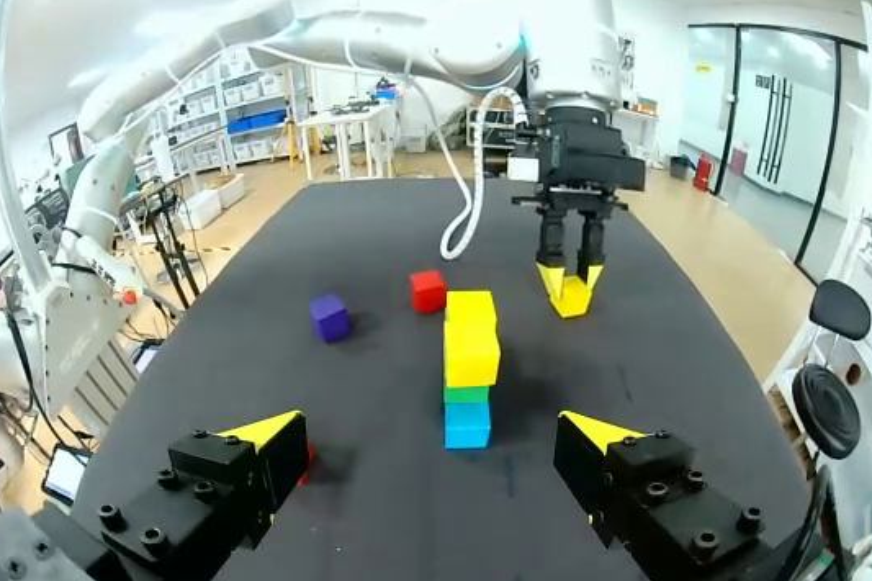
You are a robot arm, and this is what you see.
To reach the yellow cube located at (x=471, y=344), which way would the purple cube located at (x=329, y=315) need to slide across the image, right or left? right
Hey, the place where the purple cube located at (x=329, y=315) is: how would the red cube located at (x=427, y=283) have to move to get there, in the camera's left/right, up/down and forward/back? left by 9.0 centimetres, then down by 3.0 centimetres, then back by 4.1 centimetres
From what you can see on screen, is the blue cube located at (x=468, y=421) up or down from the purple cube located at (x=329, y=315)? down
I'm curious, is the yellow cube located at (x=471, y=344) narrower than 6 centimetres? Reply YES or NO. YES
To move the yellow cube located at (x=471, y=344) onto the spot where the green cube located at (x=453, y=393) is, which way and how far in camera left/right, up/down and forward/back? left by 0.9 centimetres, then down by 3.8 centimetres, then forward by 3.0 centimetres
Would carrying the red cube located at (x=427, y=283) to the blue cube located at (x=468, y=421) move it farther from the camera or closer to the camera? closer
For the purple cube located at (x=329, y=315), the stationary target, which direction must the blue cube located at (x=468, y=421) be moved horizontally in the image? left
